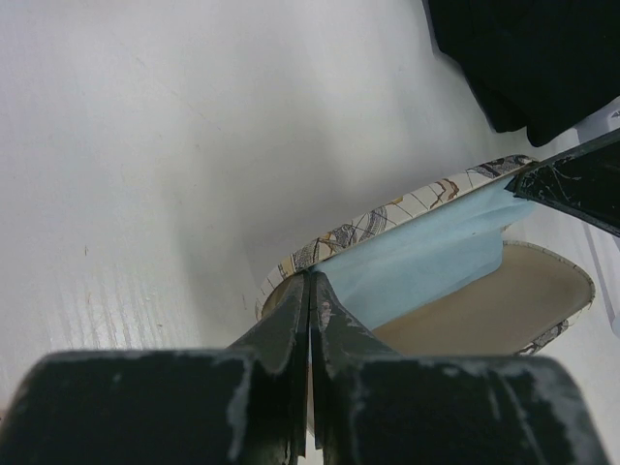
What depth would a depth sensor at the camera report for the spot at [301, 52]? 0.202 m
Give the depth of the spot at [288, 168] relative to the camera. 0.194 m
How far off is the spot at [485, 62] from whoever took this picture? 0.213 m
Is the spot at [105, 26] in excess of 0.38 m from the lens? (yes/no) no
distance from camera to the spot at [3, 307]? 0.153 m
